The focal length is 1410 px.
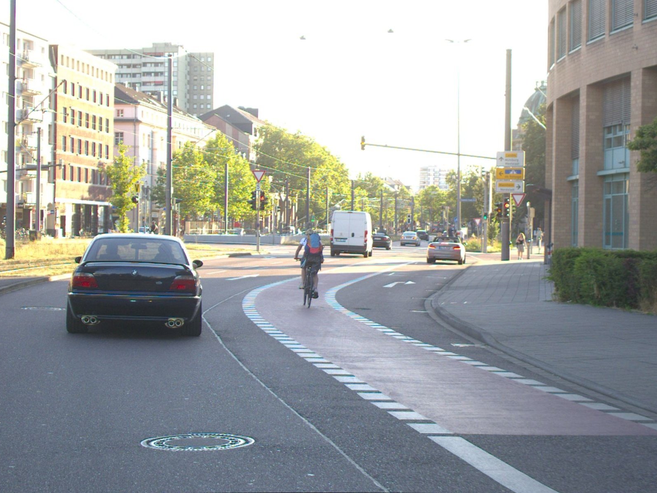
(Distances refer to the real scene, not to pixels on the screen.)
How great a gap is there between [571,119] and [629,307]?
3235 centimetres

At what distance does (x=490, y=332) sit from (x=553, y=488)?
1274 cm

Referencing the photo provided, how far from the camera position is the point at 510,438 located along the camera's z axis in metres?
10.3

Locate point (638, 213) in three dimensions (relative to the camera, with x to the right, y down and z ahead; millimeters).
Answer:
(10837, -1149, 49344)

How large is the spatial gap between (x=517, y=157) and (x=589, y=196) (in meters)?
21.5

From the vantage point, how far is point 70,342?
56.4 ft

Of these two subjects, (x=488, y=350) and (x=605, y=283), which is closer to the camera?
(x=488, y=350)

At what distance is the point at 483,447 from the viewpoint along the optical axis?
31.3 feet

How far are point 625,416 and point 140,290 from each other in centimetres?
808

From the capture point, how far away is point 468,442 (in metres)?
9.82

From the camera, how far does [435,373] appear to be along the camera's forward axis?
14.8m

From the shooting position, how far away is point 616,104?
5156 centimetres

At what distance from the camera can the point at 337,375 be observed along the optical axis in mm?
14108

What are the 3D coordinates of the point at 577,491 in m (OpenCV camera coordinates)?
(1.41, 1.38, 8.01)

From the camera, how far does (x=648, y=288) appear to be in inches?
983

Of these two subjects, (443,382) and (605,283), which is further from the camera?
(605,283)

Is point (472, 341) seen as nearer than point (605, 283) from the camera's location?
Yes

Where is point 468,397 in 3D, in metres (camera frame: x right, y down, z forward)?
(1.24, 1.33, 12.53)

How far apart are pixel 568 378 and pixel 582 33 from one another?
41407 millimetres

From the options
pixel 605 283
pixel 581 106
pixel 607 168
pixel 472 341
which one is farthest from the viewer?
pixel 581 106

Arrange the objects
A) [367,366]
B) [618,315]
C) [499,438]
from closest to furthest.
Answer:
[499,438], [367,366], [618,315]

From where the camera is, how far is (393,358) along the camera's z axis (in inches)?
643

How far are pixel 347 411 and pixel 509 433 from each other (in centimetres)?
149
